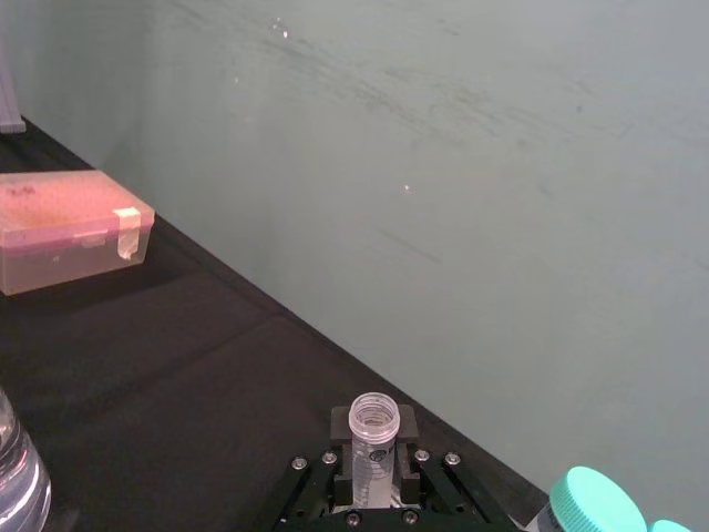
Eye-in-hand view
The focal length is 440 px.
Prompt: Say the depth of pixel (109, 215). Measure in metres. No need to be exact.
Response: 0.35 m.

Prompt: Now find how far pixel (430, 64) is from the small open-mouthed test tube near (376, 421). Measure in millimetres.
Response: 607 mm.

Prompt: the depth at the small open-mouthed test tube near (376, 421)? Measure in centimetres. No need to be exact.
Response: 15 cm.

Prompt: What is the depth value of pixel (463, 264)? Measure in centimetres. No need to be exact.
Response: 69 cm.

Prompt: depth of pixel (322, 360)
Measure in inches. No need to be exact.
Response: 15 in.

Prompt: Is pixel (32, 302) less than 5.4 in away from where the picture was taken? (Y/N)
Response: N.

